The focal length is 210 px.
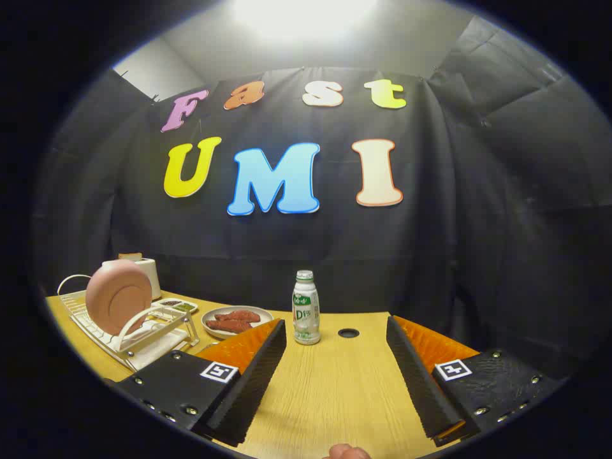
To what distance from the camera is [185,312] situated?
373 mm

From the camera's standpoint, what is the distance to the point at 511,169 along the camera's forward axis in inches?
14.13

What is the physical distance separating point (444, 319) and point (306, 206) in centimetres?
70.1

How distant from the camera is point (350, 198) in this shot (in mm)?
686

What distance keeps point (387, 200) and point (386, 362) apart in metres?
0.564

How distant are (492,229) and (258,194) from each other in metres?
0.792

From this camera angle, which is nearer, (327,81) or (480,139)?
(480,139)

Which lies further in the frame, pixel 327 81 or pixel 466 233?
pixel 327 81

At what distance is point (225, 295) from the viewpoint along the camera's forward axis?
709 millimetres

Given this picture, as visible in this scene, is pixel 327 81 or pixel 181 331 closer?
pixel 181 331

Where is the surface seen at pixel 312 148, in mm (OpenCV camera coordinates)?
(15, -346, 731)

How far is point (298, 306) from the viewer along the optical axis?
398 mm

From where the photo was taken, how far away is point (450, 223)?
59.9 cm

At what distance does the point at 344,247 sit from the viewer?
0.669 meters

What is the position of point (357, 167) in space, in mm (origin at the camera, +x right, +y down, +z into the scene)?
(177, -252, 695)

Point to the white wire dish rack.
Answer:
(139, 335)

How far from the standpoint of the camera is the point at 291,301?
67.4 cm

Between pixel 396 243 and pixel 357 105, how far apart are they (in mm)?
685

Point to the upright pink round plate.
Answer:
[116,296]

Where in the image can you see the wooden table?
[327,395]
